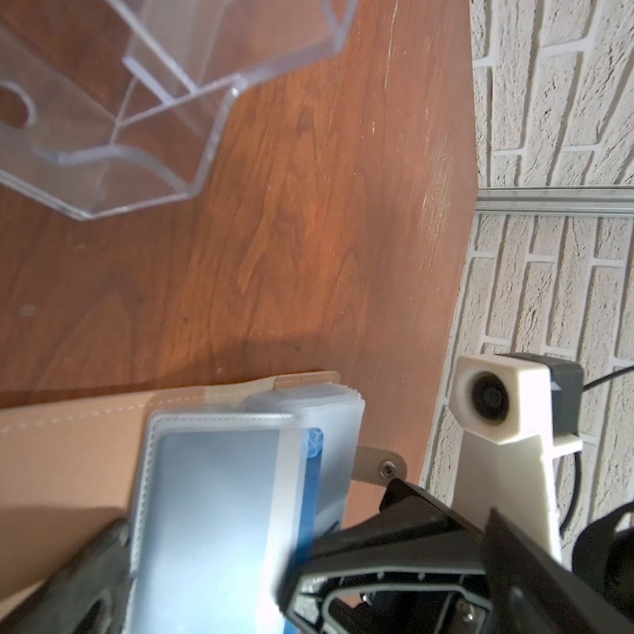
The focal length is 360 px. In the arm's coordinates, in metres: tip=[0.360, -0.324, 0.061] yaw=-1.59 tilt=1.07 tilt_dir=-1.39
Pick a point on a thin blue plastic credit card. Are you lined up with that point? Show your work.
Thin blue plastic credit card: at (311, 482)
Going straight down, the gripper lands at: (228, 488)
Gap right in the picture ≈ 0.032 m
Gap up in the picture ≈ -0.015 m
Picture right, in the arm's axes = (cos(yaw), sin(yaw)) = (cos(-1.59), sin(-1.59)) = (-0.019, -1.000)
Picture up, in the arm's axes = (-sin(yaw), cos(yaw)) = (1.000, -0.019)
Move = gap right * picture right + gap up * picture up = 0.032 * (-0.019, -1.000) + (-0.015) * (1.000, -0.019) = (-0.016, -0.032) m
New position = tip + move = (0.360, -0.324) + (-0.016, -0.032) = (0.344, -0.356) m
Distance to move = sqrt((-0.016)^2 + (-0.032)^2) = 0.036 m
Lined up (within 0.02 m)? 0.036 >= 0.02, so no
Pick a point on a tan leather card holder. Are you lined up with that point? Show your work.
Tan leather card holder: at (42, 466)
Going straight down, the gripper lands at: (228, 488)
Gap right in the picture ≈ -0.039 m
Gap up in the picture ≈ 0.027 m
Picture right, in the arm's axes = (cos(yaw), sin(yaw)) = (cos(-1.59), sin(-1.59)) = (-0.019, -1.000)
Picture up, in the arm's axes = (-sin(yaw), cos(yaw)) = (1.000, -0.019)
Move = gap right * picture right + gap up * picture up = -0.039 * (-0.019, -1.000) + 0.027 * (1.000, -0.019) = (0.028, 0.038) m
New position = tip + move = (0.360, -0.324) + (0.028, 0.038) = (0.388, -0.286) m
Distance to move = sqrt(0.028^2 + 0.038^2) = 0.047 m
Lined up (within 0.02 m)? 0.047 >= 0.02, so no
